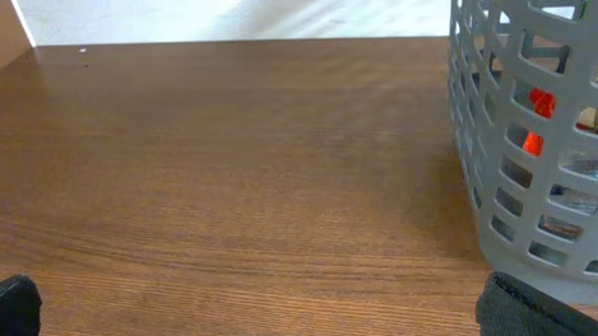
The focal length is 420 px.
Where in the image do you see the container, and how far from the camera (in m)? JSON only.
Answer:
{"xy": [541, 269], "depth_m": 0.258}

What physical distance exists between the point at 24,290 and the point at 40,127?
1.530ft

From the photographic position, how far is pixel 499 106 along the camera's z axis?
0.213 metres

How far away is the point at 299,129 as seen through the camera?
1.421ft

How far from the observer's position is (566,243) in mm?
228

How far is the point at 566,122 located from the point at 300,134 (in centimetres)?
26.9

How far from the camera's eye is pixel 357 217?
334 mm

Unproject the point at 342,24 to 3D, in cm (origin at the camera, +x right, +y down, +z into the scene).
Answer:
(6.2, -20.7, 59.5)

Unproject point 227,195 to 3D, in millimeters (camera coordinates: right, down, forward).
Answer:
(-63, 24, 361)

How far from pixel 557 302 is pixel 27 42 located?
801mm

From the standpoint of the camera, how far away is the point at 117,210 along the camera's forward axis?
35.2 cm

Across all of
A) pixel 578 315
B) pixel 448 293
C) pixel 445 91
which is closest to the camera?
pixel 578 315

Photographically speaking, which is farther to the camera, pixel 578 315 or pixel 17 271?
pixel 17 271

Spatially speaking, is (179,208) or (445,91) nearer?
(179,208)

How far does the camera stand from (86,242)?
32.7cm

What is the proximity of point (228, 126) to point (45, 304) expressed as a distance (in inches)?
14.41

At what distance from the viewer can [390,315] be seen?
26.9 cm

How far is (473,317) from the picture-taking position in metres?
0.265
